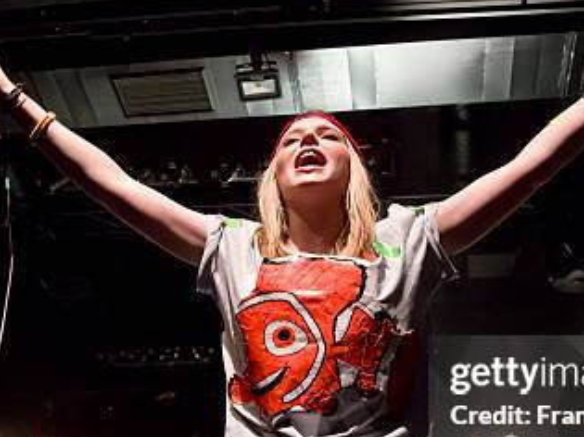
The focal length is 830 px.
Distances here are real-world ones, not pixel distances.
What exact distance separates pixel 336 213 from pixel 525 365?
4617 millimetres

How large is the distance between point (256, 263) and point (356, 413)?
402 millimetres

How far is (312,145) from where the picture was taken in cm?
192

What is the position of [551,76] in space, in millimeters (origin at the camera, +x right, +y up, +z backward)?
(1301, 710, -4156)

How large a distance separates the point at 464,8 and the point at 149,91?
5.65 ft

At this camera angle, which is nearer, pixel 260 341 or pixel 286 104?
pixel 260 341

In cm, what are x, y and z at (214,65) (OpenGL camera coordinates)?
(-39, 76, -423)

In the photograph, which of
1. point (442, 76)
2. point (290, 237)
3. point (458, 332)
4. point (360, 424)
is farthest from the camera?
point (458, 332)

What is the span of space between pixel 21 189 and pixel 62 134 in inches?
142

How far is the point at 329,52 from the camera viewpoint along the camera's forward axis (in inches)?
158

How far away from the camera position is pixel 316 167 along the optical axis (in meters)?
1.87

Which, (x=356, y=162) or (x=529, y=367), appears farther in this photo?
(x=529, y=367)

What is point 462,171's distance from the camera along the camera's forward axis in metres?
5.20

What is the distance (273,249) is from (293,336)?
10.7 inches

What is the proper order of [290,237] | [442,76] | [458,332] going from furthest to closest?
[458,332]
[442,76]
[290,237]

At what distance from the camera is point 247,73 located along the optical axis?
418 centimetres

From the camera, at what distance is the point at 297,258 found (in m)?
1.73

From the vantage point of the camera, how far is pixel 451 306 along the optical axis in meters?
6.59

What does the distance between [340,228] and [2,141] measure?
3.05 ft

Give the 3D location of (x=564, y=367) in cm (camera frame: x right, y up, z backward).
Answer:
(202, -110, -602)

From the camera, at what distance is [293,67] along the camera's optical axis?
13.7 ft

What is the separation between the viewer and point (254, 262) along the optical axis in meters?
1.75

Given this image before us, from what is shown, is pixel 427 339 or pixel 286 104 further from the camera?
pixel 286 104
